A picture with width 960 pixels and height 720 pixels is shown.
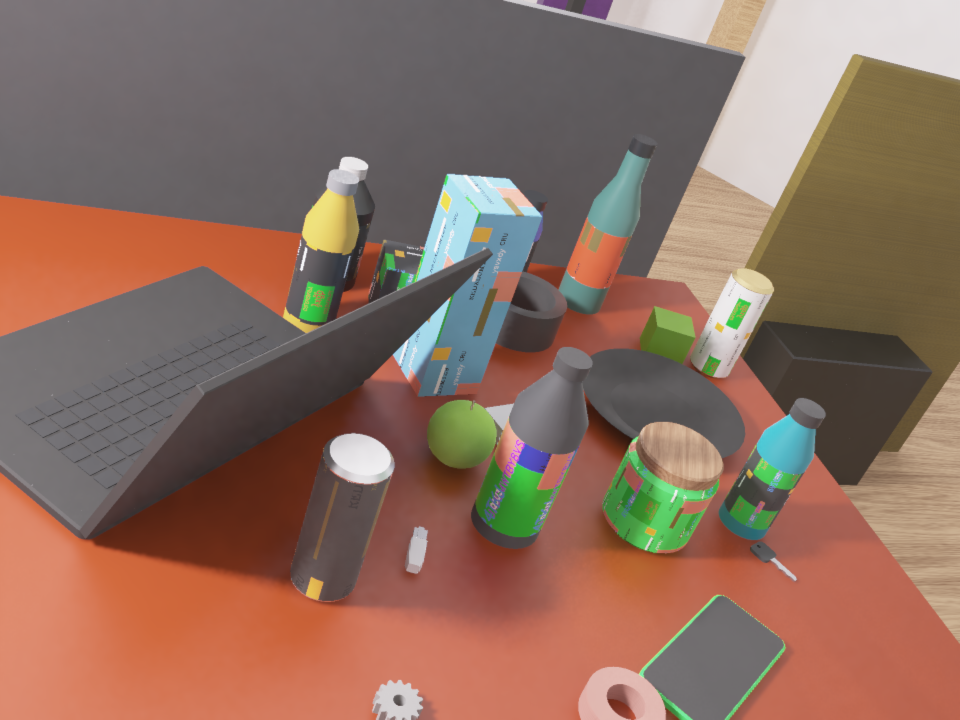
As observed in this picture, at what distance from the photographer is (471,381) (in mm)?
1063

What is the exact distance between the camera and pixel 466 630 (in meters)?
0.809

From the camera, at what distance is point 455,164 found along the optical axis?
1.370 meters

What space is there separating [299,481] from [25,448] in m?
0.223

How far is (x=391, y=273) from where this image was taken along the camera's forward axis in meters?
1.087

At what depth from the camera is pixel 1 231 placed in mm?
1064

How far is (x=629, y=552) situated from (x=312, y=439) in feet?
1.028

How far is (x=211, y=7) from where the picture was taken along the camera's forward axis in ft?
3.812

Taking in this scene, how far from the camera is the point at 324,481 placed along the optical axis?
28.68 inches

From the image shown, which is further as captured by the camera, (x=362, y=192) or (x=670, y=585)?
(x=362, y=192)

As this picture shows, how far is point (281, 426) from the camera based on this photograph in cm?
92.3

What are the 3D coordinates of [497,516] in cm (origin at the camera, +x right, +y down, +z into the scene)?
(1.5, 13.7, 88.5)

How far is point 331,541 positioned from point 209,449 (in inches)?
4.97

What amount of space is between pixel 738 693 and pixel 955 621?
185.3 cm

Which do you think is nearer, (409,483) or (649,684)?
(649,684)

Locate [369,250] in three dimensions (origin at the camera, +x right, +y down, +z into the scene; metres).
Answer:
(-0.138, -0.137, 1.264)
